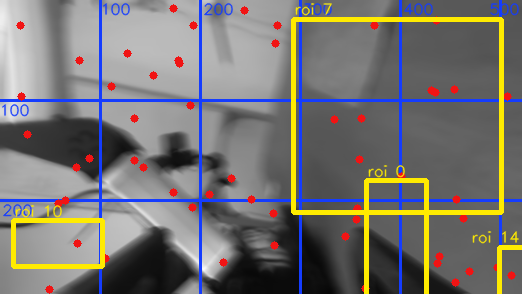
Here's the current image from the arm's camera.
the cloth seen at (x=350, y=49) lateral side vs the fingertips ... right
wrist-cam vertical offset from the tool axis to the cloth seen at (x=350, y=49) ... up by 1cm
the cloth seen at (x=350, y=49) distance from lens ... 45cm
